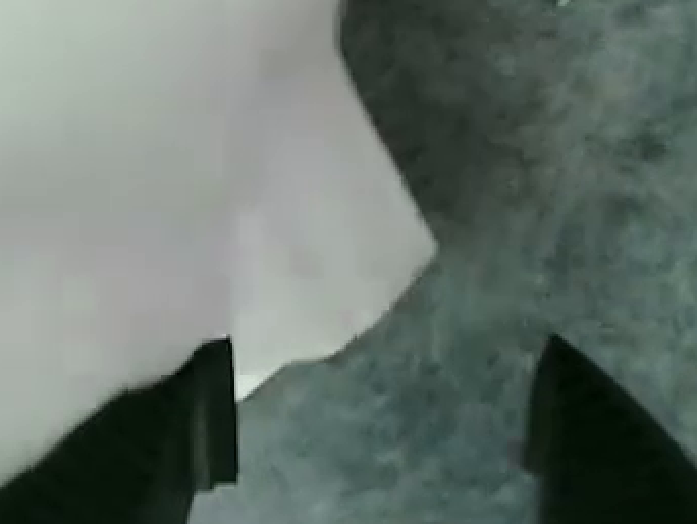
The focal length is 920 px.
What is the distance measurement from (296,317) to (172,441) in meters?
0.038

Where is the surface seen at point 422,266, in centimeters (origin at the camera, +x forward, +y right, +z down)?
(14.8, 1.2, 0.1)

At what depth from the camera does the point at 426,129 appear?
0.138 metres

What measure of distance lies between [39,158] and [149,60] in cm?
2.3

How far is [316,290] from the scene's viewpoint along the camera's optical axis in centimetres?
15.3

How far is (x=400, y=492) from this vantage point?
169mm

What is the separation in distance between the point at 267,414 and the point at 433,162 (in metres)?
0.053

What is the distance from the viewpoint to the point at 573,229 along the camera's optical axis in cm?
14.7

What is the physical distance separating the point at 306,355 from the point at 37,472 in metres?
0.053

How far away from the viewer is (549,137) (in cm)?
14.0

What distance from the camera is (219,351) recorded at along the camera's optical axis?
0.144 m

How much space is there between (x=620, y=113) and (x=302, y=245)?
0.053 meters

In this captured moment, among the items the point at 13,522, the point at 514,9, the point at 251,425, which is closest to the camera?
the point at 13,522

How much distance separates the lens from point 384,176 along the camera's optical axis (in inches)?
5.60

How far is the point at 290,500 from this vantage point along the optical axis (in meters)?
0.168

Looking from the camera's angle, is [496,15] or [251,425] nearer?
[496,15]

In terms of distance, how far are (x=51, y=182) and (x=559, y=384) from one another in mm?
82

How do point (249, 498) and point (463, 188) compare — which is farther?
point (249, 498)

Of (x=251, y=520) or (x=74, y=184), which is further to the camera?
(x=251, y=520)

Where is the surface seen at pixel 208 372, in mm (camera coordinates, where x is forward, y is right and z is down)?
(139, -21, 17)

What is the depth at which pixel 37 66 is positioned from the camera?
13.3 cm

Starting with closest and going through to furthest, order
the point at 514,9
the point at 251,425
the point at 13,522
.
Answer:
the point at 13,522, the point at 514,9, the point at 251,425

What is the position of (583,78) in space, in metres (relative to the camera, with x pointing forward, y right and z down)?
(0.137, 0.034, -0.027)
